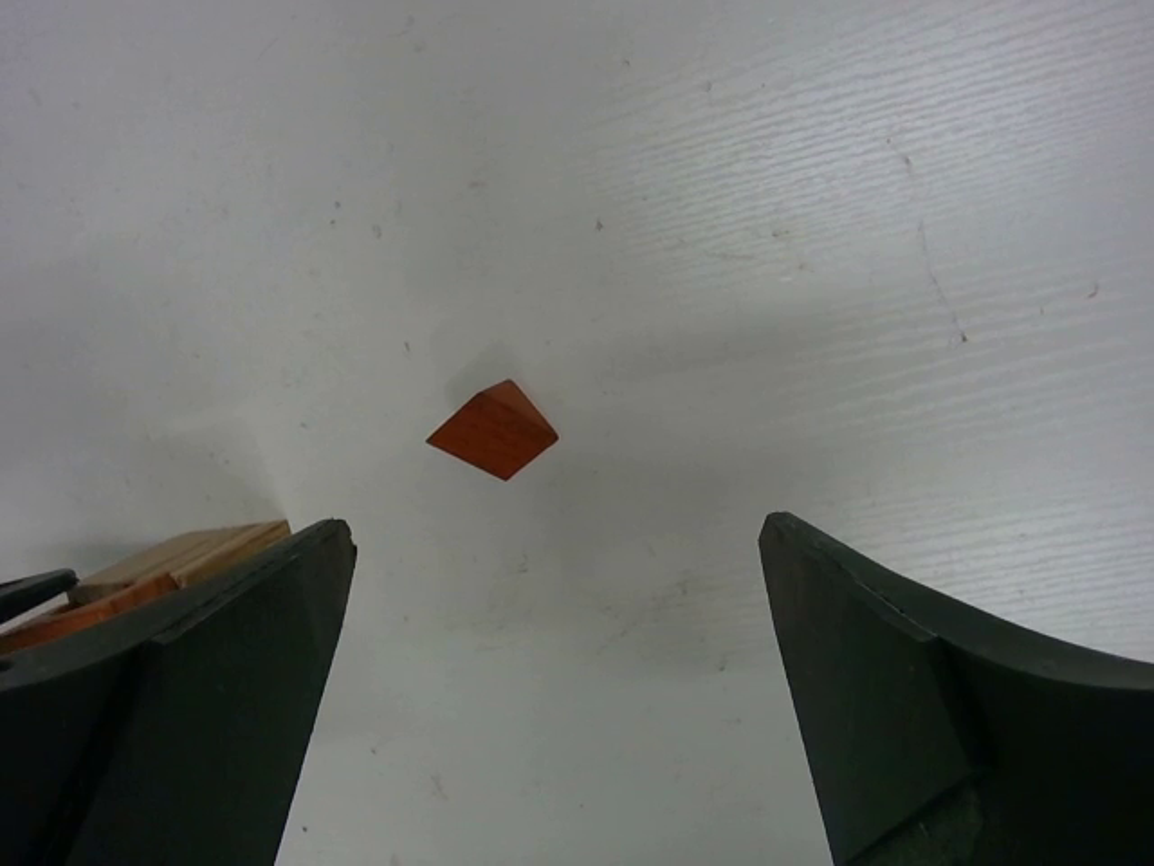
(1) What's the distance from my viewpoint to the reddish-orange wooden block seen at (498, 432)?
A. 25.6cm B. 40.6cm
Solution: A
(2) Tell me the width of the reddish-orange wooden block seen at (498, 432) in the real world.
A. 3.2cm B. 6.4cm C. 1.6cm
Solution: A
